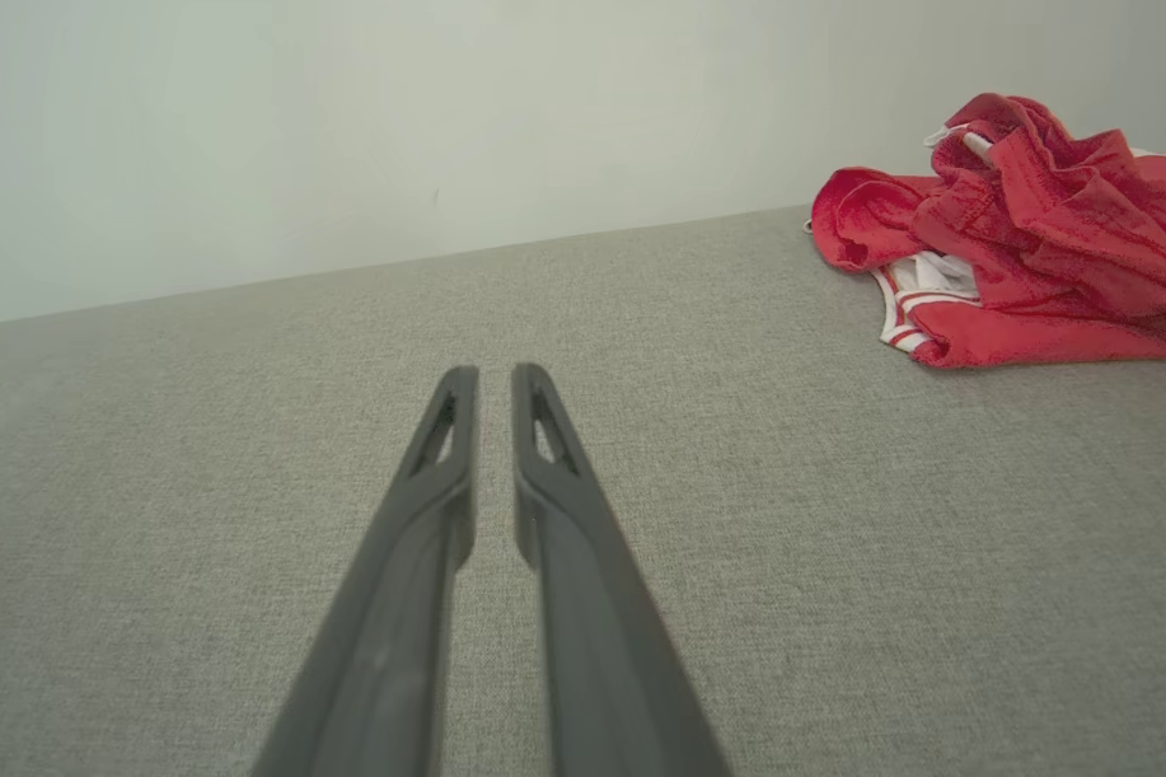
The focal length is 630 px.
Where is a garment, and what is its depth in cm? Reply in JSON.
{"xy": [1063, 242], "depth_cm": 24.9}
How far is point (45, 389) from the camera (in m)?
0.387
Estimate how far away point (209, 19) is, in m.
0.565
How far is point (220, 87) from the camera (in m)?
0.594
